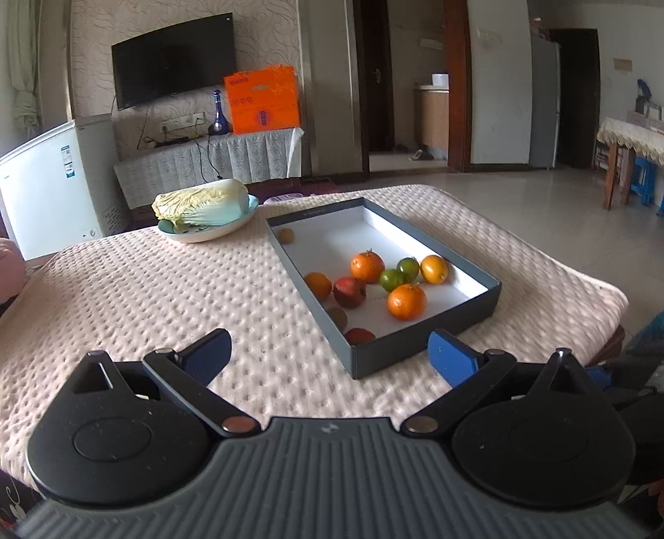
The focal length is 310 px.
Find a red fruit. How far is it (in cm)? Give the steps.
Position in the image: (349, 290)
Edges: (333, 292), (365, 292)
Size in the image = 365 − 333 = 32 px
Real size ≈ 3.4 cm
Distance = focal length × real size / size in the image = 310 × 3.4 / 32 = 32.9 cm
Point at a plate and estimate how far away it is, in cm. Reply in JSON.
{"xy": [197, 234], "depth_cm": 47.2}
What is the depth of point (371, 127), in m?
3.348
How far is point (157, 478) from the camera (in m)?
0.037
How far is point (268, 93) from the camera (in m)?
1.563
